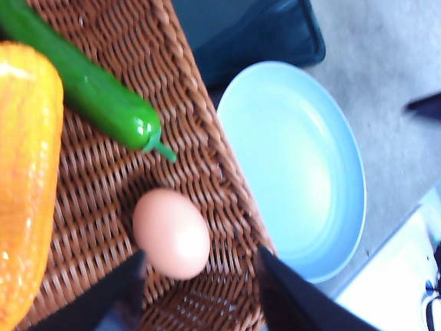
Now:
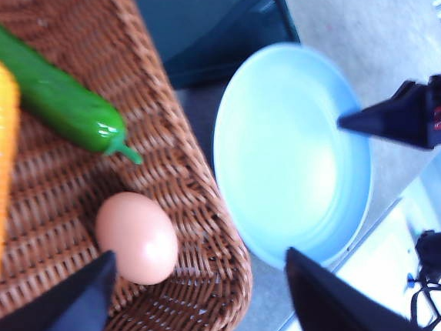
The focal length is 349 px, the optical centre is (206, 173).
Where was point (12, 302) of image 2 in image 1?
[52, 291]
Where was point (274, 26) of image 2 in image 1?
[298, 26]
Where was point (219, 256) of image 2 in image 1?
[249, 254]
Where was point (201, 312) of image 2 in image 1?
[231, 308]
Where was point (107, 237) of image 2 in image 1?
[143, 231]
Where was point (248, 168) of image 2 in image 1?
[273, 169]
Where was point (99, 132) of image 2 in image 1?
[138, 129]
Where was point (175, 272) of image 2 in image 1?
[204, 269]
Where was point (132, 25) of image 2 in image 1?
[170, 25]
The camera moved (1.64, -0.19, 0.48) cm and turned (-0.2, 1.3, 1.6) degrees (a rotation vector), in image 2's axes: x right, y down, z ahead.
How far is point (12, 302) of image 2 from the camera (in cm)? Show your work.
Match in image 1: (52, 291)
Lens distortion: small
Without the rotation = (52, 291) rotated by (0.2, -1.3, -1.6) degrees = (46, 295)
Parallax in x = 46 - 12 = 34 px
Pixels from centre = 46 - 206 = -160 px
Depth = (focal length · move right - pixels from centre · move ahead) / parallax = (349 · 1.64 - (-160) · 0.48) / 34 = (572.36 - (-76.8)) / 34 = 649.16 / 34 = 19.1 cm
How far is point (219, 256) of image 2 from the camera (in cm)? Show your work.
Match in image 1: (249, 254)
Lens distortion: small
Without the rotation = (249, 254) rotated by (0.2, -1.3, -1.6) degrees = (243, 251)
Parallax in x = 243 - 219 = 24 px
Pixels from centre = 243 - 206 = 37 px
Depth = (focal length · move right - pixels from centre · move ahead) / parallax = (349 · 1.64 - 37 · 0.48) / 24 = (572.36 - 17.76) / 24 = 554.6 / 24 = 23.1 cm
